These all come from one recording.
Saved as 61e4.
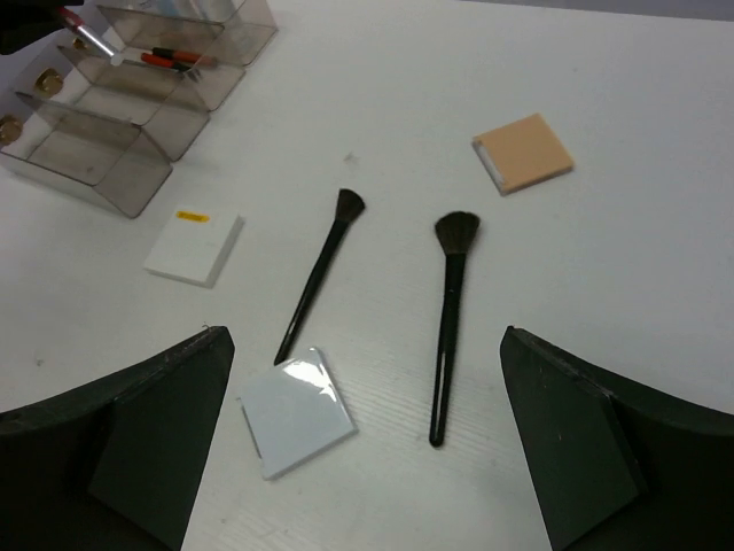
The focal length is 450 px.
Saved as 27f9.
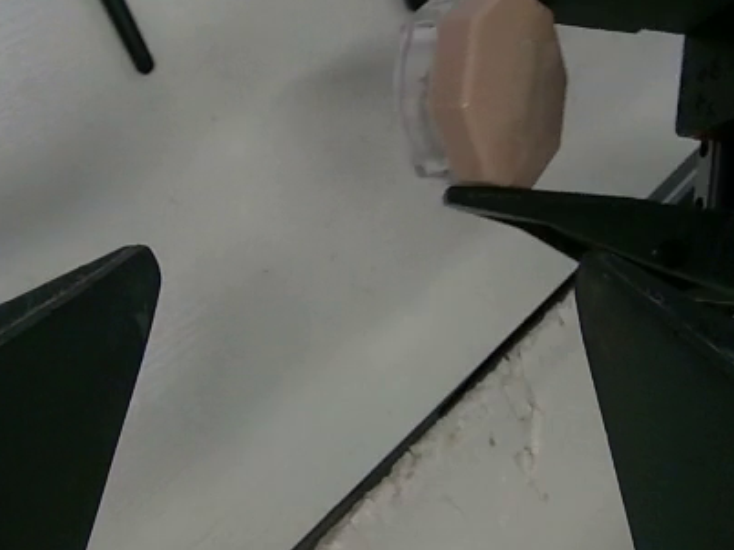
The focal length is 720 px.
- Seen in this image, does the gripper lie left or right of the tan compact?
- Left
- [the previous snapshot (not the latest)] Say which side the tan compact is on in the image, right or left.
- Right
